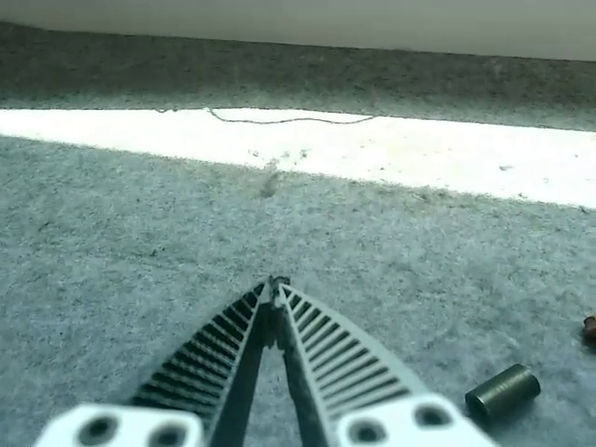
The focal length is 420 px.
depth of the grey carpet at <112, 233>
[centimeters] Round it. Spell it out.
thirty centimetres
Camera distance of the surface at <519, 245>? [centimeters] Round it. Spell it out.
twenty-nine centimetres
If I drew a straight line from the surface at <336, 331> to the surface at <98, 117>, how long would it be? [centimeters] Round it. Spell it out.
thirty-six centimetres
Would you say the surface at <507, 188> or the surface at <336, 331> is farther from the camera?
the surface at <507, 188>
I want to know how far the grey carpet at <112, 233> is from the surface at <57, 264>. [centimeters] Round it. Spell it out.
four centimetres
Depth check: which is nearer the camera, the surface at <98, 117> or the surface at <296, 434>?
the surface at <296, 434>
